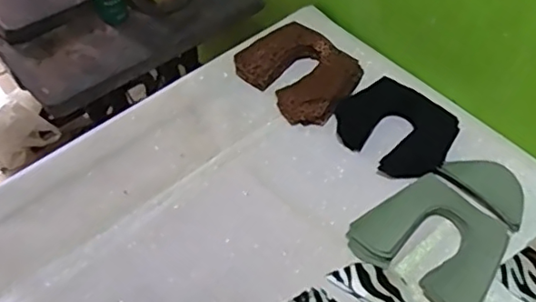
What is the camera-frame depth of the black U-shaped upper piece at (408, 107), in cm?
79.5
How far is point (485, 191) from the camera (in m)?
0.726
